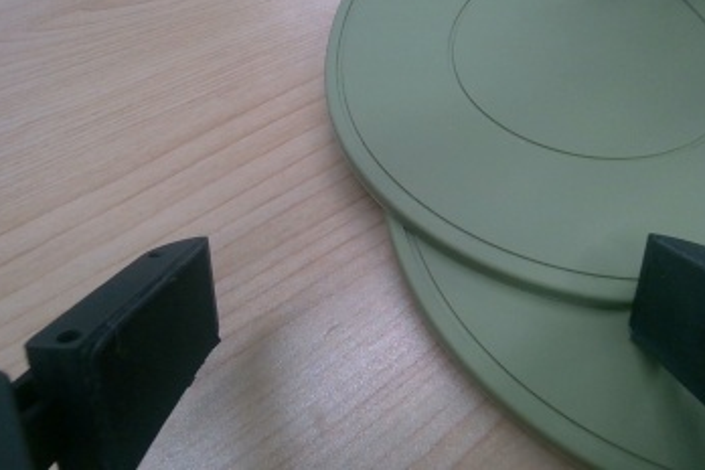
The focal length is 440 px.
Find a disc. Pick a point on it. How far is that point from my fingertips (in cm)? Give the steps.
Where the fingertips would meet: at (412, 256), depth ~ 11.4 cm
Disc: at (545, 351), depth ~ 9.2 cm
Ahead = object depth - fingertip depth = 9.2 - 11.4 = -2.2 cm
Right of the fingertips ~ 2.6 cm
Down from the fingertips ~ 1.9 cm
Straight-line distance = sqrt(ahead**2 + right**2 + down**2) = sqrt((-2.2)**2 + 2.6**2 + 1.9**2) = 3.9 cm
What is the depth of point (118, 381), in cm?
6.0
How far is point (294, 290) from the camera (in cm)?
11.9
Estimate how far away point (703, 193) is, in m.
0.103
